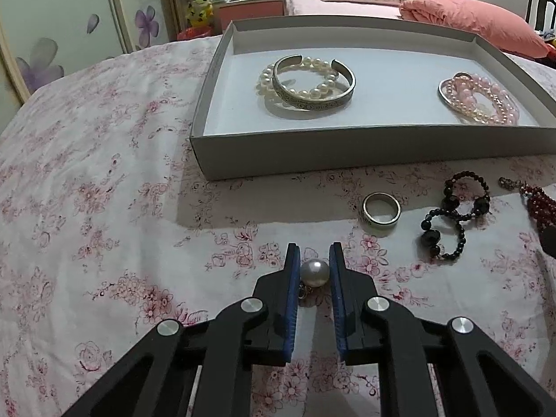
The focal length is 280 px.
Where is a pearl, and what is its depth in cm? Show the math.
Position in the image: (314, 270)
Edge pixels: (314, 258), (314, 288)
Size in pixels = 288 - 258 = 30 px
Physical size: about 1.3 cm
Distance from the camera = focal length * physical size / size in pixels = 280 * 1.3 / 30 = 12.1 cm
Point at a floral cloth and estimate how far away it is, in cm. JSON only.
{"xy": [94, 228], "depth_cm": 12.9}
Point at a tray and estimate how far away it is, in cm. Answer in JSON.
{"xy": [417, 57], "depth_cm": 27.8}
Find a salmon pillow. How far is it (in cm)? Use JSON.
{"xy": [504, 29], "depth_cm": 89.4}
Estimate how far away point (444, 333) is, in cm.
6.4
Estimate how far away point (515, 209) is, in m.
0.148
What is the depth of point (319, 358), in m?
0.098
